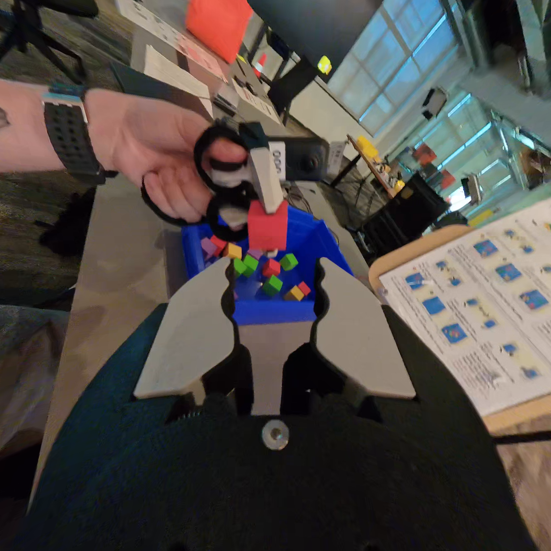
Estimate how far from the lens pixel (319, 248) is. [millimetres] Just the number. 514
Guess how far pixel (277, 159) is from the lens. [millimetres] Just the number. 261
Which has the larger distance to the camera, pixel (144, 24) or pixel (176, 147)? pixel (144, 24)
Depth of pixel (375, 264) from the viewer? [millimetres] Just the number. 516
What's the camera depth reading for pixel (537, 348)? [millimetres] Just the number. 386
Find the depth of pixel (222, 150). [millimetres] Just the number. 172
